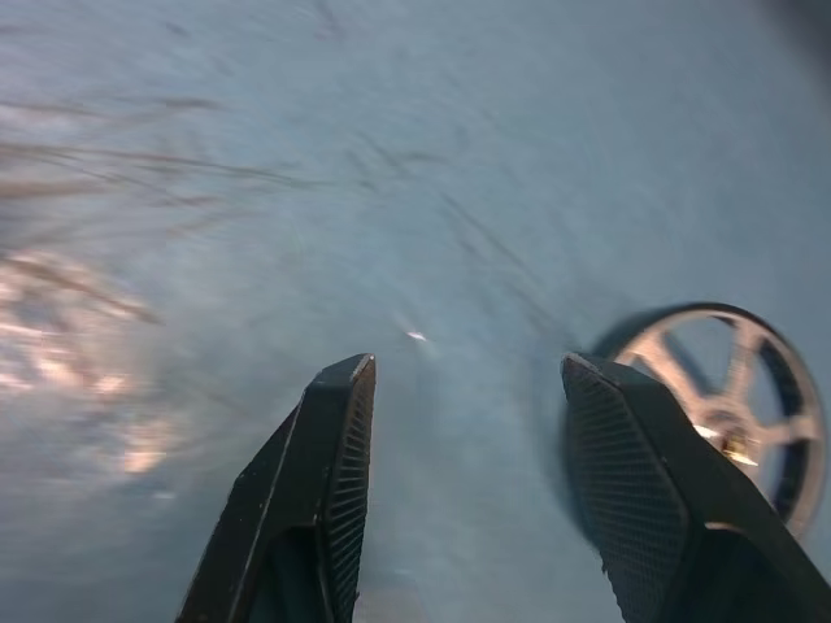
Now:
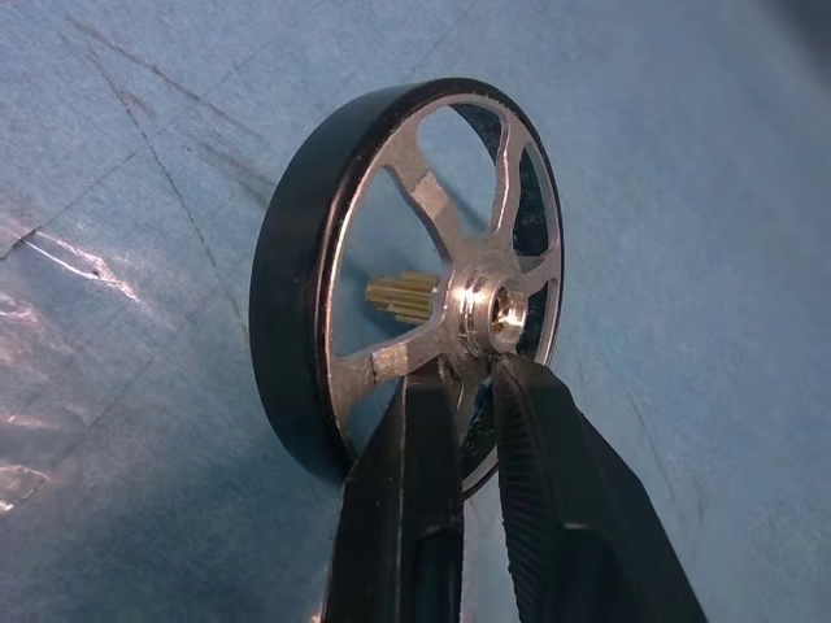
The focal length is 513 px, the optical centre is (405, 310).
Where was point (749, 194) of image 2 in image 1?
out of view
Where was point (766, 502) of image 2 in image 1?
out of view
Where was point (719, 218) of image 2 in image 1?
out of view
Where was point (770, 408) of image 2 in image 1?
out of view
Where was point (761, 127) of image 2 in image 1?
out of view
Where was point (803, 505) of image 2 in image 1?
out of view
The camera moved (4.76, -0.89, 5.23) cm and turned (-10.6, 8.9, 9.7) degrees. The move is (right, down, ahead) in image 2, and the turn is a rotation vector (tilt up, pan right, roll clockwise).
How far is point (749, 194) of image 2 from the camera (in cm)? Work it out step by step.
Match in image 1: out of view, so can't triangulate
Depth: about 25.9 cm
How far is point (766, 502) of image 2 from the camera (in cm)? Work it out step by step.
Match in image 1: out of view, so can't triangulate
Depth: about 20.6 cm
